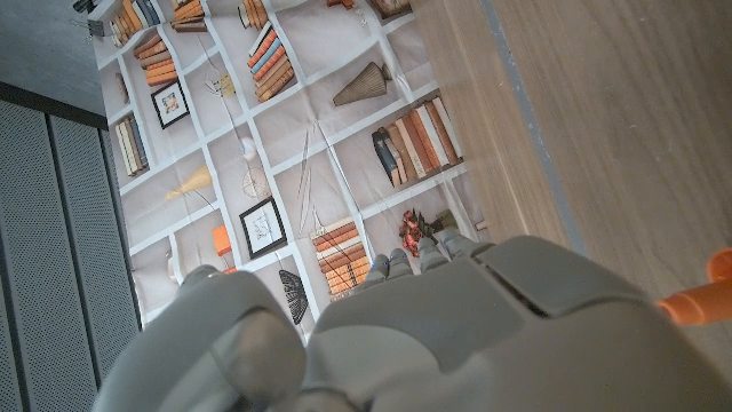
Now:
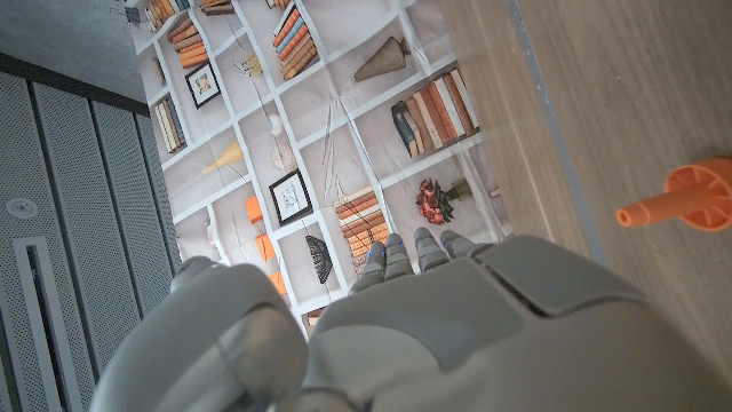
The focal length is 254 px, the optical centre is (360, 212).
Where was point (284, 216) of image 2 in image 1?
[255, 248]
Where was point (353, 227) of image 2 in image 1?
[332, 261]
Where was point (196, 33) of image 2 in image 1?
[165, 50]
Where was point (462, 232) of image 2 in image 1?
hidden
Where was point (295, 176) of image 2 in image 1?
[269, 204]
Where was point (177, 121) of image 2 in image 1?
[140, 142]
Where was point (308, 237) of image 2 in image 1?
[281, 271]
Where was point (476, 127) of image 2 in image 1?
[460, 157]
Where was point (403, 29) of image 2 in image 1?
[384, 55]
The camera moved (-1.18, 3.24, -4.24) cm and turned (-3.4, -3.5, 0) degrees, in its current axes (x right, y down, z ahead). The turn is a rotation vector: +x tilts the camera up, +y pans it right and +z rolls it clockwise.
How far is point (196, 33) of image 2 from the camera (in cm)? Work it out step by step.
Same point in image 1: (165, 50)
Lens distortion: small, but non-square pixels can throw off triangulation
Depth ≈ 76.7 cm
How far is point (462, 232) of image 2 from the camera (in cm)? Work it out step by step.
Same point in image 1: hidden, so can't triangulate
Depth ≈ 54.5 cm
